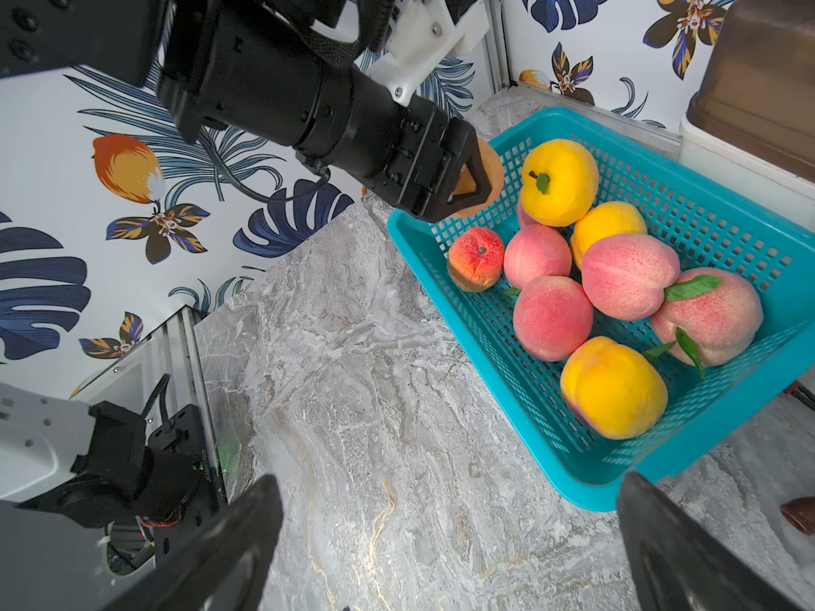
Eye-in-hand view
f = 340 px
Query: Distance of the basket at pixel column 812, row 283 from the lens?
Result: It's roughly 25.8 cm from the lens.
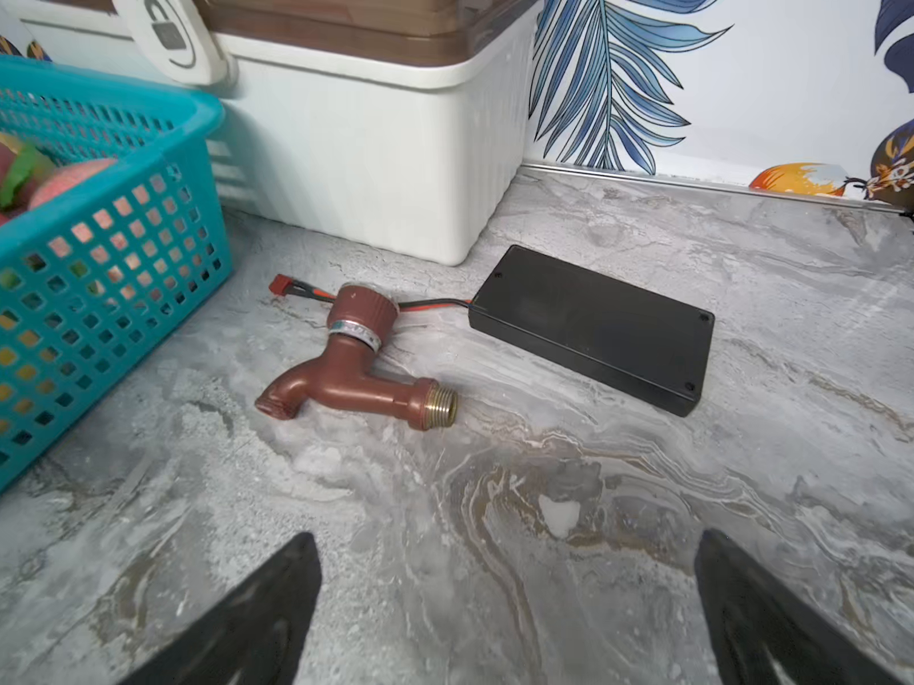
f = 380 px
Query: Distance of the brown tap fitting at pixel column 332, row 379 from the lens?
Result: It's roughly 21.2 cm from the lens.
